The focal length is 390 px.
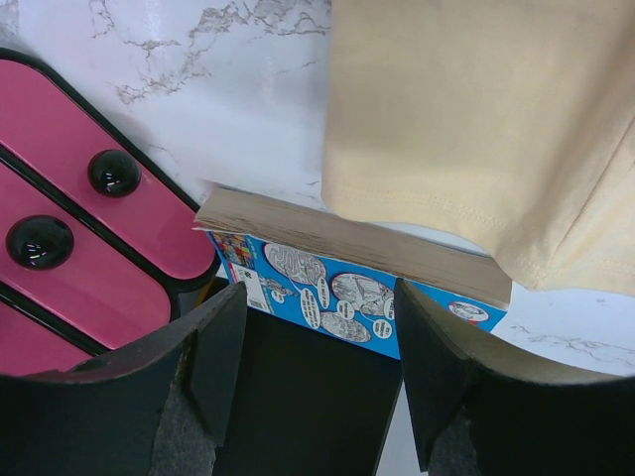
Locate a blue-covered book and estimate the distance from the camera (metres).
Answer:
(347, 253), 0.231 metres

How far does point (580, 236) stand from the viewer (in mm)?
167

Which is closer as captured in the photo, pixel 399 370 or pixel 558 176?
pixel 558 176

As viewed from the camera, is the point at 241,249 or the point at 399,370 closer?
the point at 241,249

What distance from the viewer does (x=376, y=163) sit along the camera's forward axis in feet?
0.61

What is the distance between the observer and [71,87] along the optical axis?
0.25 m

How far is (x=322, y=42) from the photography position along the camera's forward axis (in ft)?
0.54

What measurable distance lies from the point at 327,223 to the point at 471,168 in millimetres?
96

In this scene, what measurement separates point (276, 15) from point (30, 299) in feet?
0.65

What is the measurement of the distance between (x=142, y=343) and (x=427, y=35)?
0.458 ft

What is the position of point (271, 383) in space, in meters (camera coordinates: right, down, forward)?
(-0.044, 0.122, 0.329)

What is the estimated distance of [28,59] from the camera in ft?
0.78

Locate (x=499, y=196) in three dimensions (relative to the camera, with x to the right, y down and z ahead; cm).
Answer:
(8.2, -2.0, 18.0)

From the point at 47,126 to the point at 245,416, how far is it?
253 mm

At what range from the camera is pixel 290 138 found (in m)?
0.21

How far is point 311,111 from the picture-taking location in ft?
0.64

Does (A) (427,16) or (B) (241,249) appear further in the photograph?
(B) (241,249)

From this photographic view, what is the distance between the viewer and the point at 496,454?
65 mm
